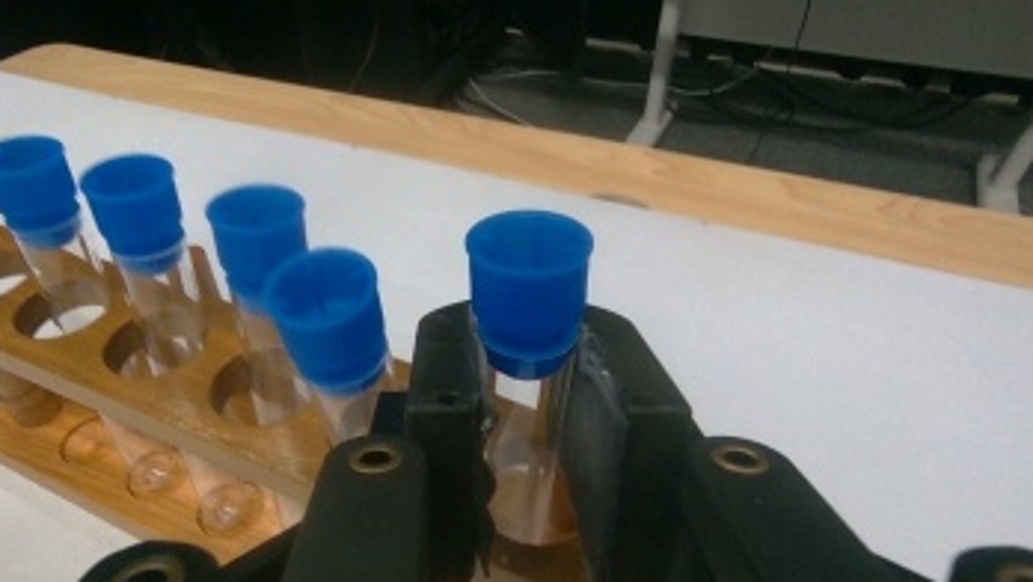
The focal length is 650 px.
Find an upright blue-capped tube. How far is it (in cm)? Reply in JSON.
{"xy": [526, 357], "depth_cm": 7.8}
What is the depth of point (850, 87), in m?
1.813
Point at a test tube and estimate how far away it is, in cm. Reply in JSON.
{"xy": [520, 417], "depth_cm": 8.3}
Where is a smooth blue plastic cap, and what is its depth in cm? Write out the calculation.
Location: (529, 289)
Edge pixels: (529, 209), (529, 378)
Apparent size = 378 − 209 = 169 px
Physical size ≈ 2.0 cm
Distance = focal length × physical size ÷ apparent size = 650 × 2.0 ÷ 169 = 7.7 cm
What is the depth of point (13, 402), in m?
0.209
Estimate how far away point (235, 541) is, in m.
0.184
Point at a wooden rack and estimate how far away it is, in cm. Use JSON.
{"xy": [51, 357], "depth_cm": 14.2}
